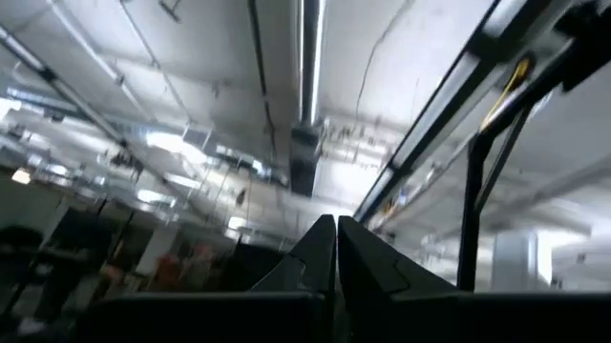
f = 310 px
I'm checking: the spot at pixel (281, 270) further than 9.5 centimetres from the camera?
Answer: Nope
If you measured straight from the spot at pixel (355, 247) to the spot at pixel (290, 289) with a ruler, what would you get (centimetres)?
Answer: 2.6 centimetres
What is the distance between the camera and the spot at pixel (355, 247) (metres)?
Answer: 0.079 metres
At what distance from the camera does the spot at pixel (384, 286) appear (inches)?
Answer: 2.4 inches
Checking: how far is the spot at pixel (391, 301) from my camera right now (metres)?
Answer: 0.056 metres
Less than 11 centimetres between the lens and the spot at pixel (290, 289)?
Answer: Yep
